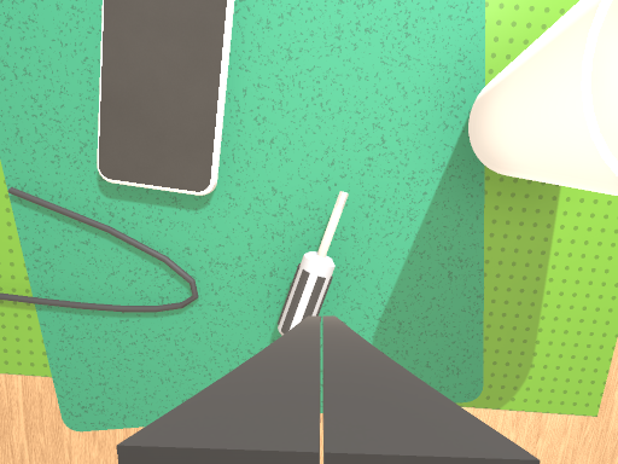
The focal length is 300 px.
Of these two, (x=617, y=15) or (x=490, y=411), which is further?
(x=490, y=411)

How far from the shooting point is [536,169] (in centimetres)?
13.7

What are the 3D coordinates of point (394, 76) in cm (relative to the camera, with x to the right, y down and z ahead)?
(5.1, -9.3, 17.8)

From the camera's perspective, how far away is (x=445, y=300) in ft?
0.654

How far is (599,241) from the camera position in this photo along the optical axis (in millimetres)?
194

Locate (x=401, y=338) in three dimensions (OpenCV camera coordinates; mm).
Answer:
(63, 73, 204)

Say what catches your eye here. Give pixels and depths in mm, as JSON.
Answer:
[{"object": "screwdriver", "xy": [312, 278], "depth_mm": 175}, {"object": "cup", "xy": [557, 105], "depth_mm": 104}, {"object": "phone", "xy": [163, 92], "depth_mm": 171}]

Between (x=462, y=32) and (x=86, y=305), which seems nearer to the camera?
(x=462, y=32)

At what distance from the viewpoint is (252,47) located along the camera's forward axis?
0.575 feet

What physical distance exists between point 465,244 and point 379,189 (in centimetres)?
6.8

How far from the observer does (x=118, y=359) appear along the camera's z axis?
0.206m

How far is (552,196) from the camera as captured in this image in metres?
0.189

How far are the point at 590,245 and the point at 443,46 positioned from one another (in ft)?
0.524

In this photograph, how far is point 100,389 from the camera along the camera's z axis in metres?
0.209

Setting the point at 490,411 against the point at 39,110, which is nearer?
the point at 39,110

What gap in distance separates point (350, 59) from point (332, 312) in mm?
159

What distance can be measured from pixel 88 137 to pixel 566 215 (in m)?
0.306

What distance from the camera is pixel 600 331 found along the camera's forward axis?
204 millimetres
